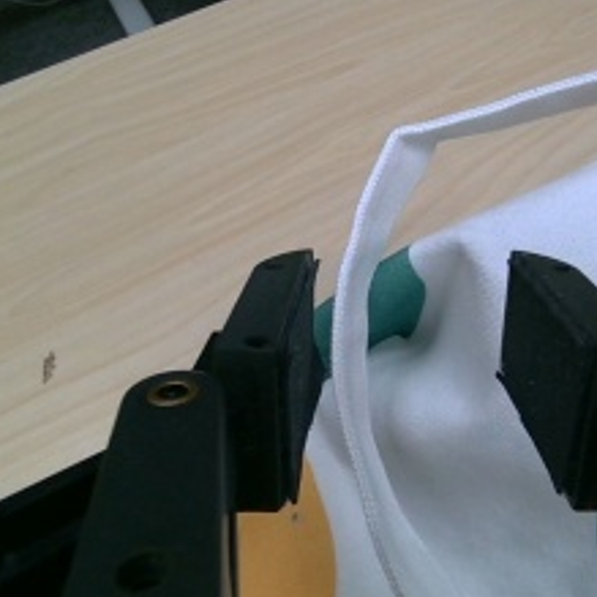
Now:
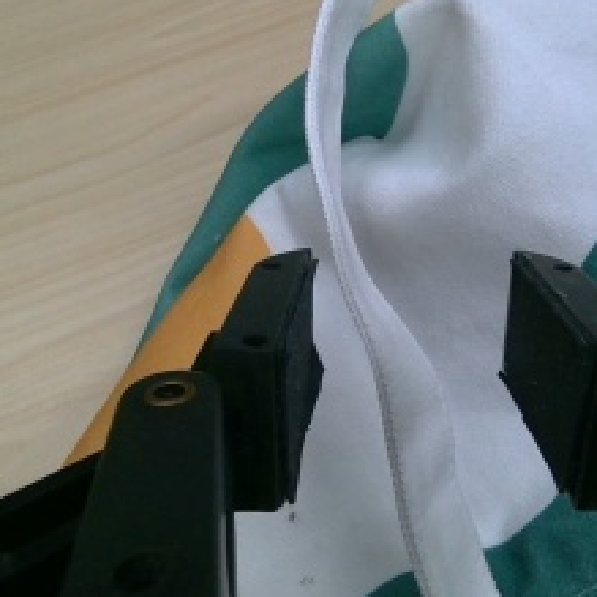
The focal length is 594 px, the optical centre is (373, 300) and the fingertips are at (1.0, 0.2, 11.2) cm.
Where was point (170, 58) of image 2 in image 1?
[207, 242]
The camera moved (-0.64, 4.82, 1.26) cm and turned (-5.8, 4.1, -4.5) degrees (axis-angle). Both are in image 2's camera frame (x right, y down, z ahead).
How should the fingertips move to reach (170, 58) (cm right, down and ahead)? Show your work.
In image 1: (207, 242)
Lens distortion: small
Without the rotation = (207, 242) rotated by (5.8, -4.1, 4.5) degrees = (165, 163)
Parallax in y = 163 - 58 = 105 px
Pixels from centre = 163 - 300 = -137 px
Depth = (focal length × move down - pixels from centre × move ahead) / parallax = (594 × 4.82 - (-137) × 1.26) / 105 = (2863.08 - (-172.62)) / 105 = 3035.7 / 105 = 28.9 cm
Right of the camera ≈ -10.0 cm
Down from the camera ≈ -11.9 cm
From the fingertips = (right, down, depth) - fingertips = (-10.0, -11.9, 28.9) - (1.0, 0.2, 11.2) = (-11.0, -12.1, 17.7) cm
Between the fingers? no
